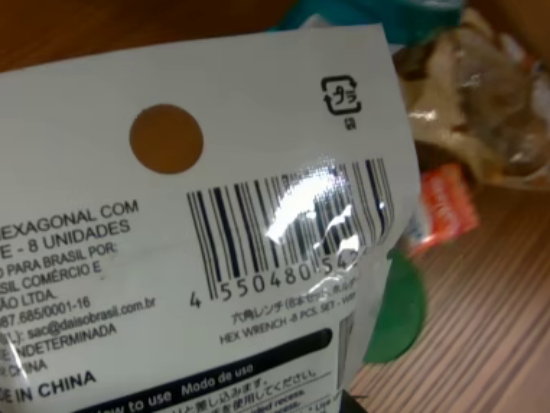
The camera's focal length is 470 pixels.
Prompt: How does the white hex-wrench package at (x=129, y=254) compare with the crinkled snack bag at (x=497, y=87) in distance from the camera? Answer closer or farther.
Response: Closer.

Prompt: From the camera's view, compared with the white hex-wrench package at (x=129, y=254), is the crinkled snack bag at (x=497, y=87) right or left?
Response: Right.

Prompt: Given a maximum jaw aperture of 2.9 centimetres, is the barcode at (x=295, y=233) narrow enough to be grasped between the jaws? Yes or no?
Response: Yes.

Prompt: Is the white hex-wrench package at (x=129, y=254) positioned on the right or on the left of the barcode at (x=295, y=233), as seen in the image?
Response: Left.

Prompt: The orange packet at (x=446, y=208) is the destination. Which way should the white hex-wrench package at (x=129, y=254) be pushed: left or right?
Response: Right.

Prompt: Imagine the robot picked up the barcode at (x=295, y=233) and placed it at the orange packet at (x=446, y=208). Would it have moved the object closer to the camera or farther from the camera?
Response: Farther.

